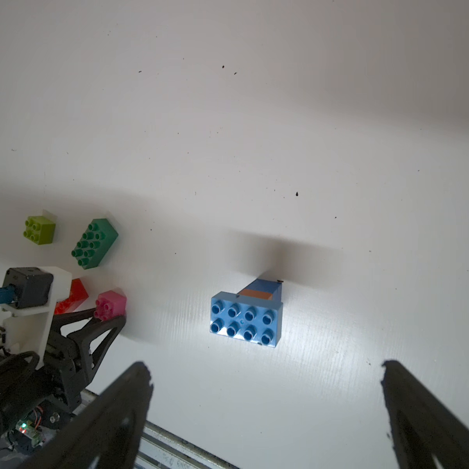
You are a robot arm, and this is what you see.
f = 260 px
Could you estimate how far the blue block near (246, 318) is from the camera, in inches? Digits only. 8.9
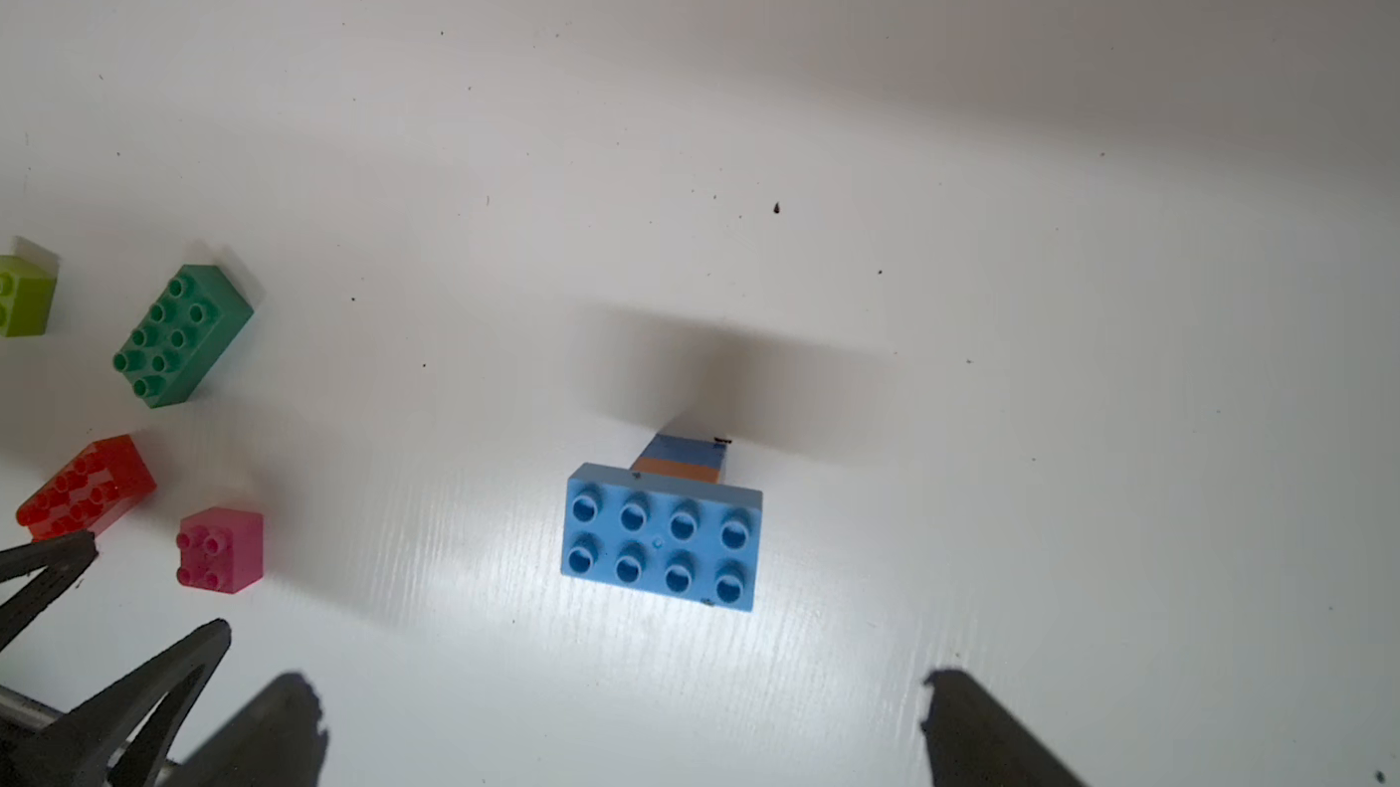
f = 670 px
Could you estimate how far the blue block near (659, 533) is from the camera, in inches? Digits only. 8.5
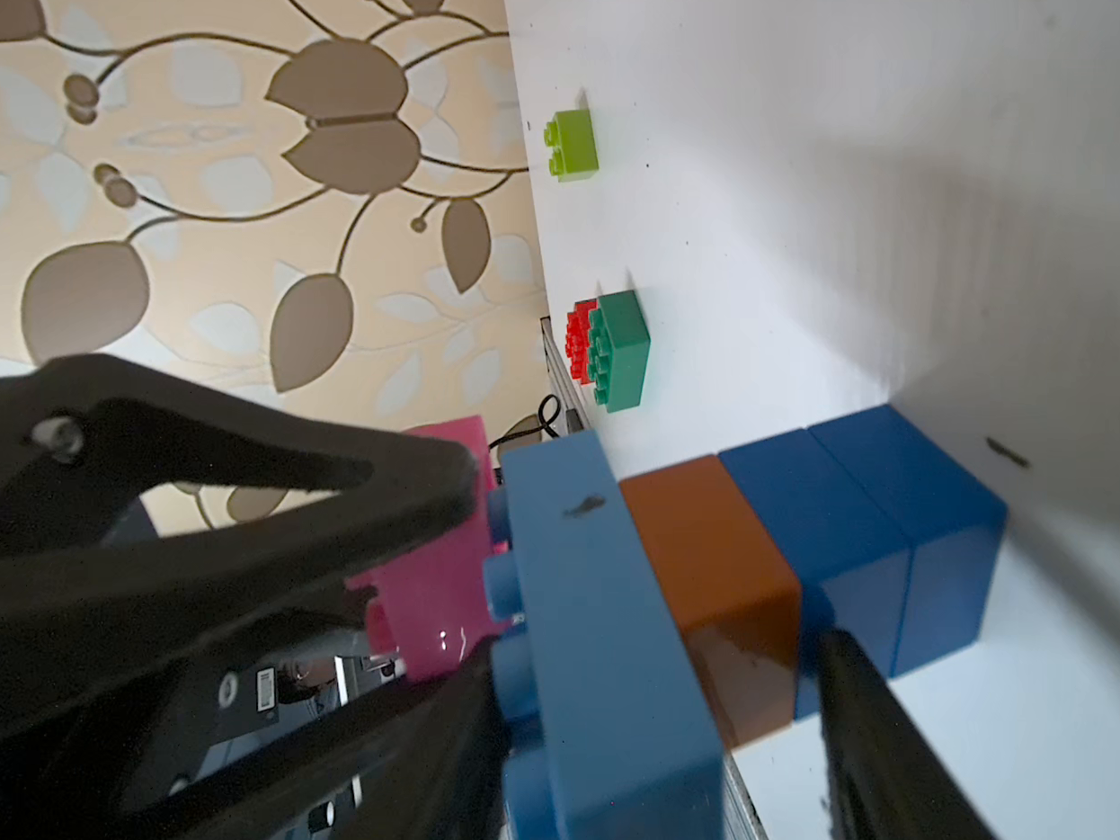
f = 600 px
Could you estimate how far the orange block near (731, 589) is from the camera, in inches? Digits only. 3.2
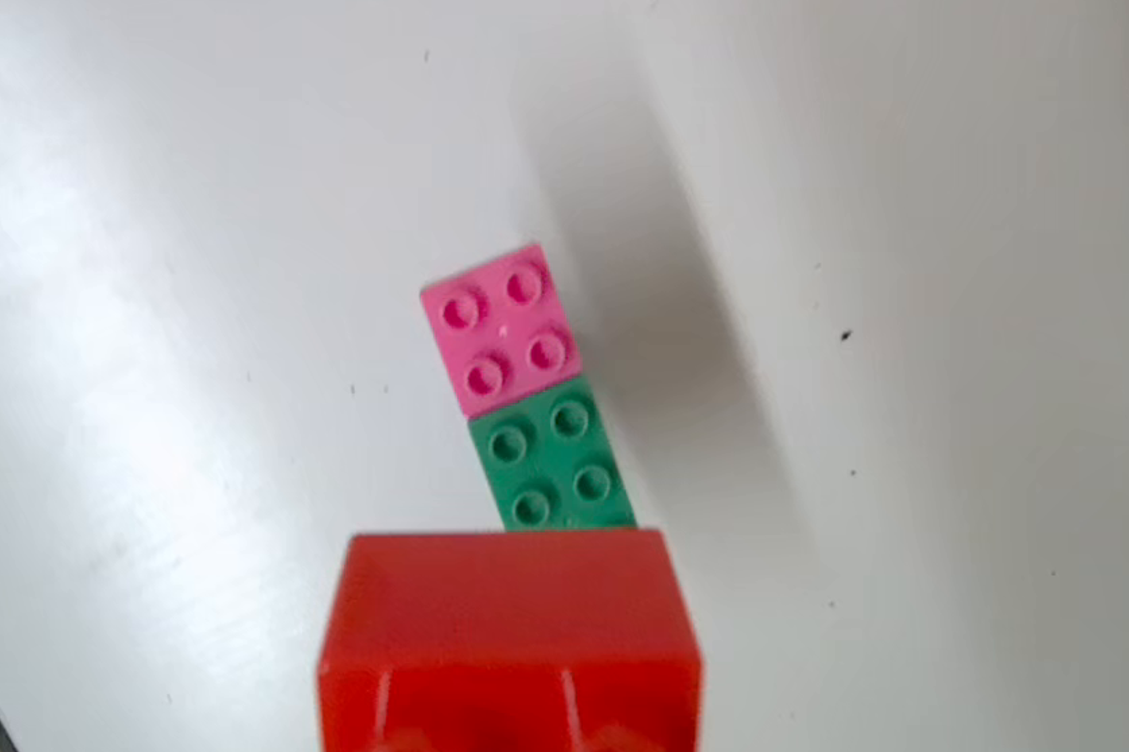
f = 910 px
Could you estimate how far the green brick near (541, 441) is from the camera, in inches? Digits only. 9.1
